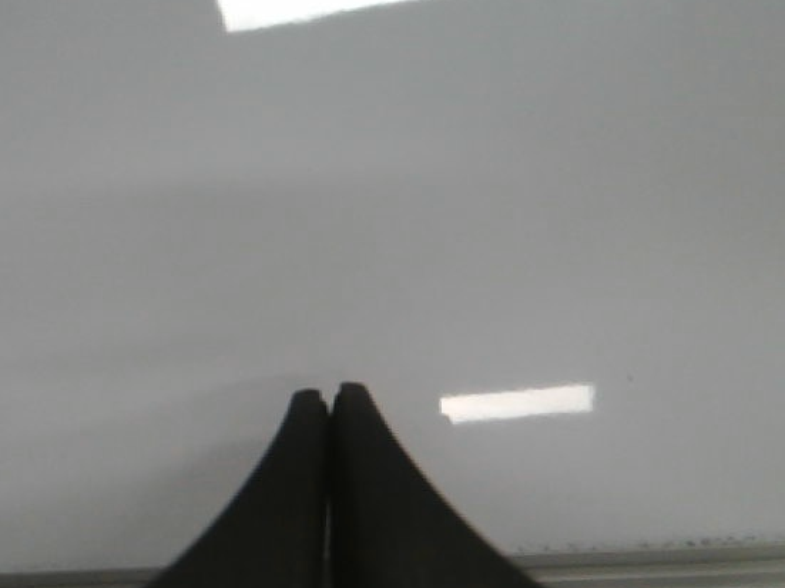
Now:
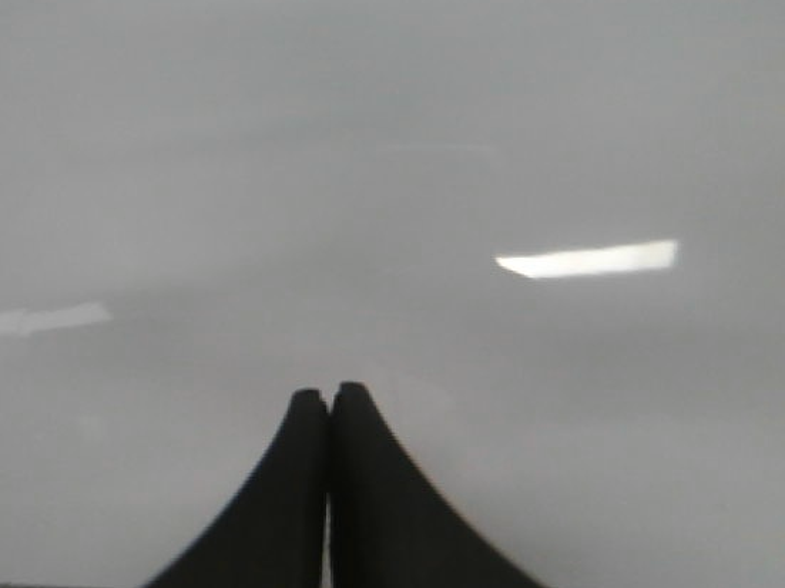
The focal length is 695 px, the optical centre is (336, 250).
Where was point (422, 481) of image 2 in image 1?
on the gripper
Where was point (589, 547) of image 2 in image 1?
[485, 488]
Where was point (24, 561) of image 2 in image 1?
out of view
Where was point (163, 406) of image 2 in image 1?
out of view
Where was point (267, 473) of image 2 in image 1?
on the gripper
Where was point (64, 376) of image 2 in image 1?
out of view
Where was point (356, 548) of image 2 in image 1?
on the gripper
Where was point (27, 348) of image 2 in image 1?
out of view
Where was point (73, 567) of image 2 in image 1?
out of view
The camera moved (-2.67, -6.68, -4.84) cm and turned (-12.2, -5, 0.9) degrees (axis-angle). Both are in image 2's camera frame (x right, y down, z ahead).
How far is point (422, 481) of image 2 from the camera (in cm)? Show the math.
Match in image 1: it moves with the camera, so can't triangulate
Depth ≈ 8.5 cm
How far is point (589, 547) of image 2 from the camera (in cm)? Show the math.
Match in image 1: (485, 488)
Lens distortion: small
Corrected for the turn = (485, 488) rotated by (12.2, 5, -0.9) degrees = (544, 332)
Disparity in y = 332 − 547 = -215 px
Pixels from centre = 332 − 250 = 82 px
Depth = (focal length × move down − pixels from centre × move ahead) / disparity = (695 × (-6.68) − 82 × (-4.84)) / (-215) = (-4642.6 − (-396.88)) / (-215) = -4245.72 / (-215) = 19.7 cm
